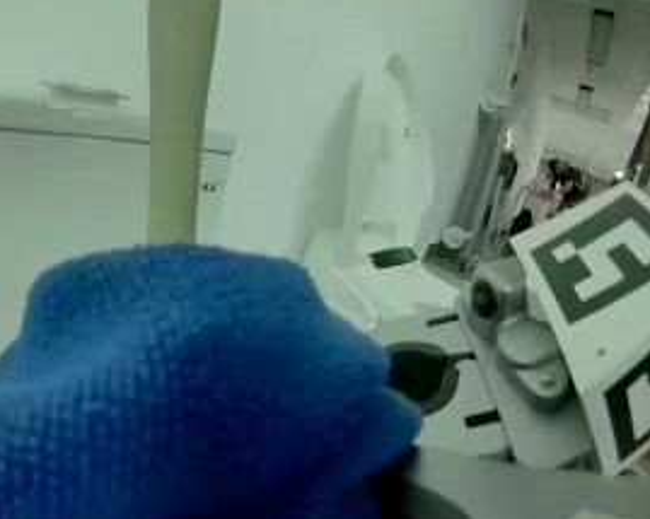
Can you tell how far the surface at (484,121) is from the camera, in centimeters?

Looks like 233.3cm.

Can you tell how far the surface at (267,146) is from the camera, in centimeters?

Looks like 79.1cm.

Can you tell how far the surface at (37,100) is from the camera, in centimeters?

Looks like 21.3cm.

